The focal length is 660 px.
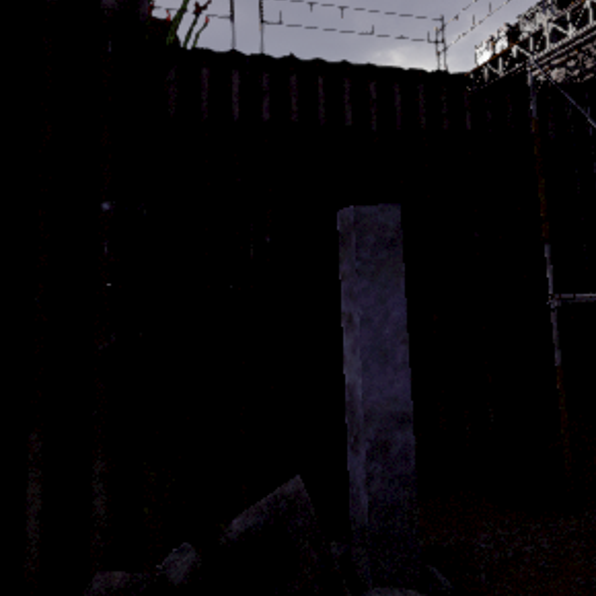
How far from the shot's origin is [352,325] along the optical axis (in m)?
7.94

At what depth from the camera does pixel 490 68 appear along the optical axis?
12004 millimetres

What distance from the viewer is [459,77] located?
12.2 meters

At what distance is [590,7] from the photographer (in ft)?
28.1

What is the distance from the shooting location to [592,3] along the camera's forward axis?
29.1ft
